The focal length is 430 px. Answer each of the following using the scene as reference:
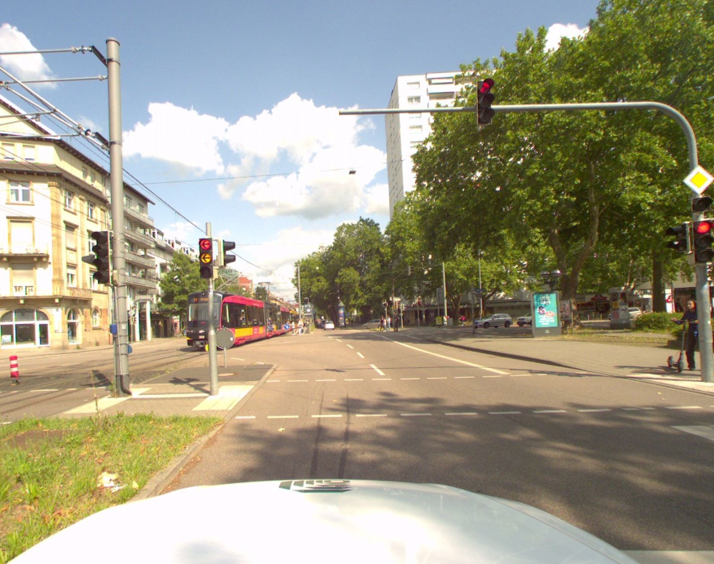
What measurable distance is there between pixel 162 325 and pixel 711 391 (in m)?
73.3

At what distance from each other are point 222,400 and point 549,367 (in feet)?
29.8

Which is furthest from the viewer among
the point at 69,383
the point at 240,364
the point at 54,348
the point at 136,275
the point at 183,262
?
the point at 183,262

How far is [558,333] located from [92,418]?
2288 centimetres

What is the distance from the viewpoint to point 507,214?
76.0 ft

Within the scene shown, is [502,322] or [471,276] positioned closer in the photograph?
[502,322]

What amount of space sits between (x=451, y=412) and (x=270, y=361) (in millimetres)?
10589

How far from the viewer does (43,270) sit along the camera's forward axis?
35.0m

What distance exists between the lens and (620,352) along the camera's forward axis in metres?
14.7

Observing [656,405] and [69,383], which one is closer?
[656,405]

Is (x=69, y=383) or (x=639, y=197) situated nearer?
(x=69, y=383)

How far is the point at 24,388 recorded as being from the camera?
10.6 meters

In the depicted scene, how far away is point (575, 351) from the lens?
15.6m

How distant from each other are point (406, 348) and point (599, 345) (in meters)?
8.35

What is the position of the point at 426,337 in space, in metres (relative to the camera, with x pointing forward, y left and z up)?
(31.78, -4.81, -4.04)

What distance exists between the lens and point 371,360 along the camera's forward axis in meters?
15.9

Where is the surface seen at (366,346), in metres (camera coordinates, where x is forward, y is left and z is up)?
(24.53, -0.39, -3.62)

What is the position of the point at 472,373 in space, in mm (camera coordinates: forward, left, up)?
(11762, -2972, -2406)

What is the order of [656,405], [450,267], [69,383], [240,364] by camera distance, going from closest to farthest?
[656,405] → [69,383] → [240,364] → [450,267]

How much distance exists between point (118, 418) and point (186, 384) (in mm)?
3958

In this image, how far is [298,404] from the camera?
739 centimetres

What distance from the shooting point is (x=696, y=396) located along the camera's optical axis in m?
8.01

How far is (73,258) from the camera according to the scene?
1502 inches
